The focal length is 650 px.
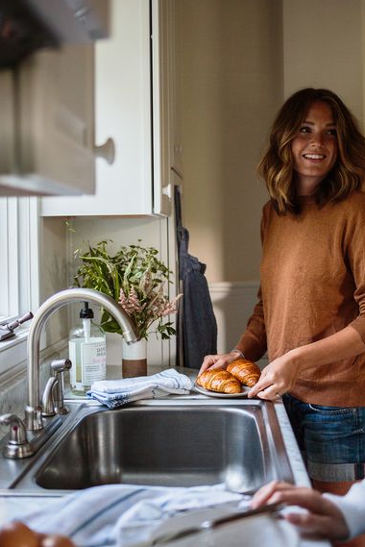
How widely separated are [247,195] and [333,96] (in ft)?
3.65

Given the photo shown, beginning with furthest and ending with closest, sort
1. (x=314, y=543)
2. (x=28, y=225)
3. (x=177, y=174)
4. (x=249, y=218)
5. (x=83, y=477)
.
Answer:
(x=249, y=218)
(x=177, y=174)
(x=28, y=225)
(x=83, y=477)
(x=314, y=543)

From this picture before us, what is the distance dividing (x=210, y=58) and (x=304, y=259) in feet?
4.93

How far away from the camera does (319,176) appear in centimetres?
187

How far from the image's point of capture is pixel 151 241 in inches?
88.9

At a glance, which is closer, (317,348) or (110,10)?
(110,10)

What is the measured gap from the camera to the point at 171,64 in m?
2.22

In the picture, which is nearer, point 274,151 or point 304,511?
point 304,511

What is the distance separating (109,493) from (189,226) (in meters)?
2.18

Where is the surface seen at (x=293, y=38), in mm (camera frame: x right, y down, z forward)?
(443, -935, 2586)

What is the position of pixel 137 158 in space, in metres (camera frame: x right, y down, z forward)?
(-0.12, -0.32, 1.80)

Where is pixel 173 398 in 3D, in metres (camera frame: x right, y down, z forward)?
(-0.02, 0.32, 1.67)

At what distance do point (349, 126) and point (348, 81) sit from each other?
0.75 meters

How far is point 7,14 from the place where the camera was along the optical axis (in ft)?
1.60

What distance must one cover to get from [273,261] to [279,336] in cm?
23

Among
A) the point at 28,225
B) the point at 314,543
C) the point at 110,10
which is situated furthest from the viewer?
the point at 28,225

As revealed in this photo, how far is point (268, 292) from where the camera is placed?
76.7 inches

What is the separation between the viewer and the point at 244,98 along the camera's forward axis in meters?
2.97

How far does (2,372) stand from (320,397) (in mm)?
832

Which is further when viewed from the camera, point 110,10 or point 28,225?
point 28,225

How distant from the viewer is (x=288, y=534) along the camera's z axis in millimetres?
766

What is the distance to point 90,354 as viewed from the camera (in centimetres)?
177

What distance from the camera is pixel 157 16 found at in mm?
1814
